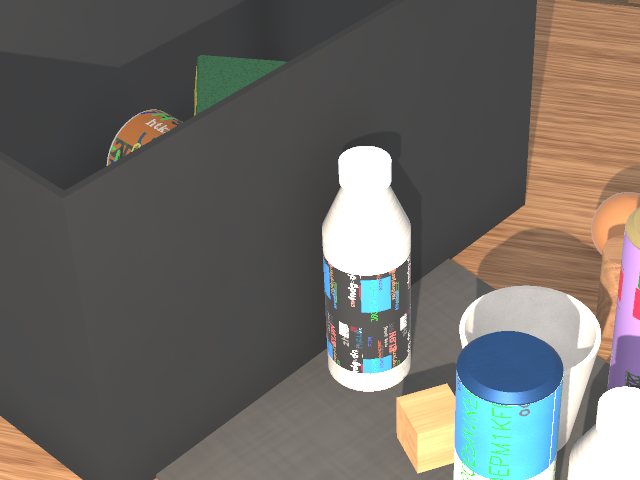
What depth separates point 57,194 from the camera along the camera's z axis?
0.74 meters

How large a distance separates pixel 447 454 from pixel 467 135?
220mm

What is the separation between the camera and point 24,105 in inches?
40.91

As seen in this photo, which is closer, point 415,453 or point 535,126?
point 415,453

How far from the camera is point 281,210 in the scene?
86.9cm

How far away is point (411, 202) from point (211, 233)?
182 millimetres

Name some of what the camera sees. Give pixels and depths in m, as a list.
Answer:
- bottle [367, 275]: 0.876 m

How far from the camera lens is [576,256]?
1033mm

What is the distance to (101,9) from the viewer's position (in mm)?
1055

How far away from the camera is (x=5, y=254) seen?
2.667 ft

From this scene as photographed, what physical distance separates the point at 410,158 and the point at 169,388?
0.700 ft

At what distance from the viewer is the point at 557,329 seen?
89.3 cm

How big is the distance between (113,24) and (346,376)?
31.7 centimetres

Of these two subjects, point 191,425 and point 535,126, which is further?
point 535,126

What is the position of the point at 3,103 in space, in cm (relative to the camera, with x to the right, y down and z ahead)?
(-21.3, -9.2, 102.5)

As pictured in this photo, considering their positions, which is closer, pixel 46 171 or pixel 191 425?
pixel 191 425

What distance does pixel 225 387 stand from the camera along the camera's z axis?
901 millimetres

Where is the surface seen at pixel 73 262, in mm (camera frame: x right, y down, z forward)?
(-123, 11, 760)
